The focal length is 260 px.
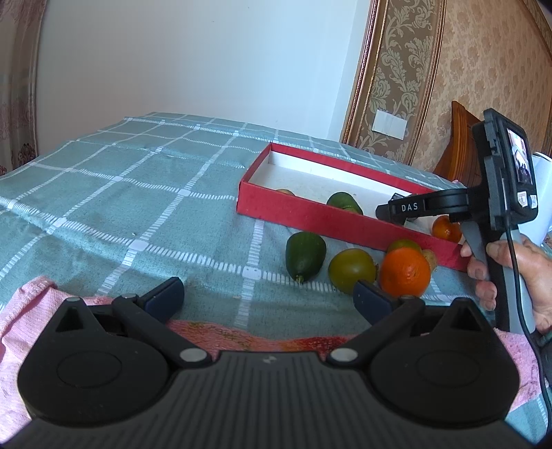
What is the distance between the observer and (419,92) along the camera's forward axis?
0.873 m

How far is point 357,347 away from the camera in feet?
0.208

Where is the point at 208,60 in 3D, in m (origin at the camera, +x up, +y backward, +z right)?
(0.549, -0.754, -0.212)

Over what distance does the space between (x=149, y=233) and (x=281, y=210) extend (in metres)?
0.120

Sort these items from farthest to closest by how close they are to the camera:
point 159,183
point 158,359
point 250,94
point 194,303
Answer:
point 250,94, point 159,183, point 194,303, point 158,359

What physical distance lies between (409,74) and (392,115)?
20.6cm

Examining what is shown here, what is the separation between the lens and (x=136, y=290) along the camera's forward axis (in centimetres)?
14.4

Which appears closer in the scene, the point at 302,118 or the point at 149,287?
the point at 149,287

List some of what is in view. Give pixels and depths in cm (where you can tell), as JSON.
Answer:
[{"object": "shallow red box", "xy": [311, 221], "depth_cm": 24.1}, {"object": "pink towel", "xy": [31, 311]}, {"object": "green fruit", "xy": [305, 256], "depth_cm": 18.1}, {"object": "yellow-green fruit", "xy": [350, 268], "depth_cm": 17.3}, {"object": "small orange fruit", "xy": [447, 228], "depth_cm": 27.5}]

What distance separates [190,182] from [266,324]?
20.8 cm

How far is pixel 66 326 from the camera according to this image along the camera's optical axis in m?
0.065

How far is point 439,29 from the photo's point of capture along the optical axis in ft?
2.372

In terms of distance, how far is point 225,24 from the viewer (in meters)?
0.695

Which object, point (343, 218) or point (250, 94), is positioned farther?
point (250, 94)

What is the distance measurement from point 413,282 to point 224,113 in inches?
34.11

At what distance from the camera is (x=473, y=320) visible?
66 millimetres

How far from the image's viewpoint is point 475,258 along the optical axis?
0.194 meters

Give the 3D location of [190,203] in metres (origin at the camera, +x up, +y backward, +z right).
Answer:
(0.015, -0.255, -0.080)
